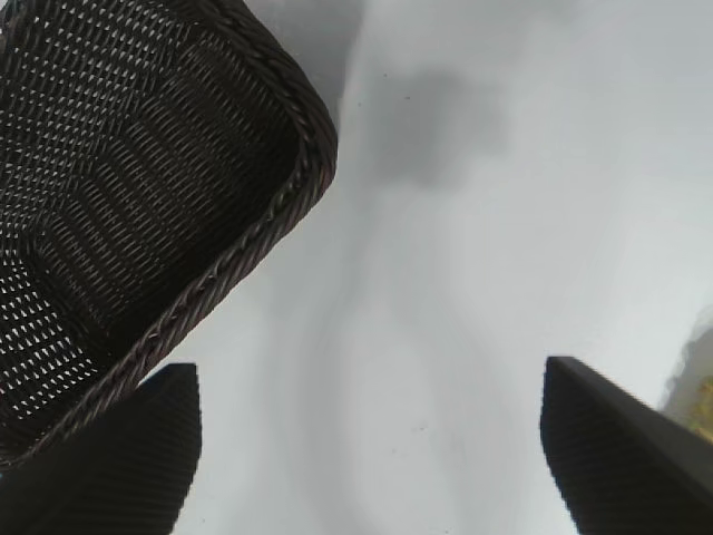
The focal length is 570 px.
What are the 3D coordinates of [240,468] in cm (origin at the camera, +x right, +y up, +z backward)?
(-7.8, -14.0, -37.6)

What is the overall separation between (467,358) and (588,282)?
0.081 meters

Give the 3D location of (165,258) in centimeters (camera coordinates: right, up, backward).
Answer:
(-12.9, -0.2, -38.0)

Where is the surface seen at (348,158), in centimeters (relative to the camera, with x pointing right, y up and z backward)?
(-0.8, 6.2, -36.5)

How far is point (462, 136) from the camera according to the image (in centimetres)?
34.3

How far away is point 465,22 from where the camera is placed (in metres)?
0.343

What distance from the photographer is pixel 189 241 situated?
0.374 metres

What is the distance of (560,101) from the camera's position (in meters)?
0.328

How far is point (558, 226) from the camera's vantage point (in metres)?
0.328

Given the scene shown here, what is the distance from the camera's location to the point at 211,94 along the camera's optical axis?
36.4 centimetres

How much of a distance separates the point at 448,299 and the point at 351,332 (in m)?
0.065

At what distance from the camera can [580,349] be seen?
1.064 ft

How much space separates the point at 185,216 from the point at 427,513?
0.781 feet

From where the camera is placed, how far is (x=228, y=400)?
1.246 ft

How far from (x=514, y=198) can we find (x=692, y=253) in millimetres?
97

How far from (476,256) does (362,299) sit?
0.075 m

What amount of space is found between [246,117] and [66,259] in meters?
0.162

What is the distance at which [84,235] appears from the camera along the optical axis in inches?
15.49
